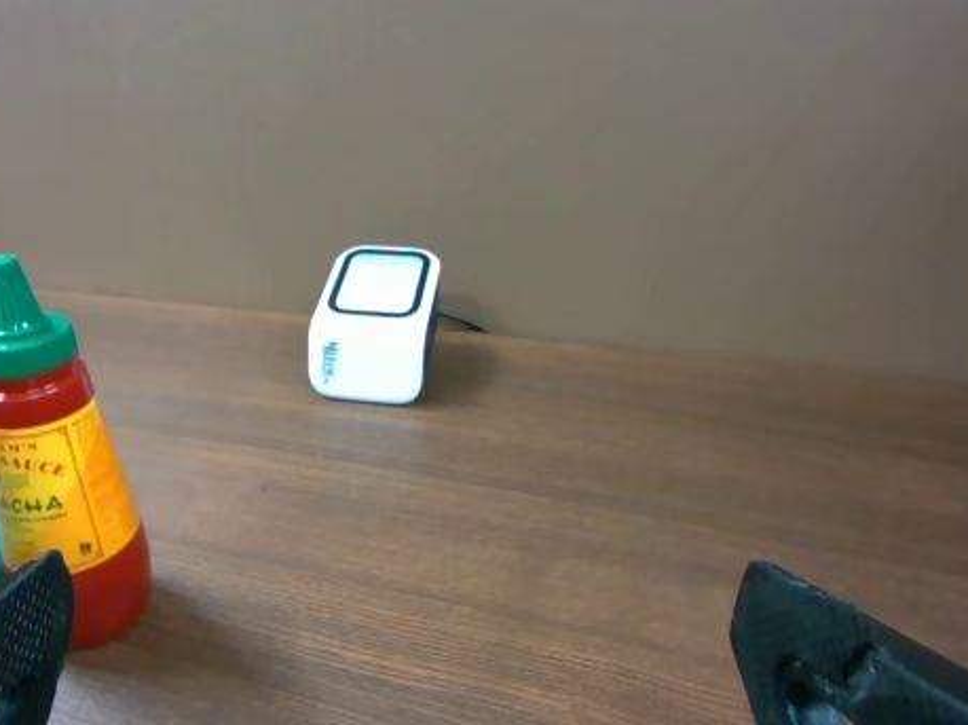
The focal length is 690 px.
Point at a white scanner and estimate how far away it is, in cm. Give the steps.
Location: (375, 326)
Endpoints: (314, 319), (434, 327)
Size in the image = √((434 - 314)² + (327 - 319)²) = 120 px
Real size ≈ 9.2 cm
Distance from the camera = focal length · real size / size in the image = 690 · 9.2 / 120 = 52.9 cm
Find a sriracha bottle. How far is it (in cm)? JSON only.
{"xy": [51, 461], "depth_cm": 27.7}
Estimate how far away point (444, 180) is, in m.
0.599
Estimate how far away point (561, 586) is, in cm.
35.4
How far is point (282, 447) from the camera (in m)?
0.475
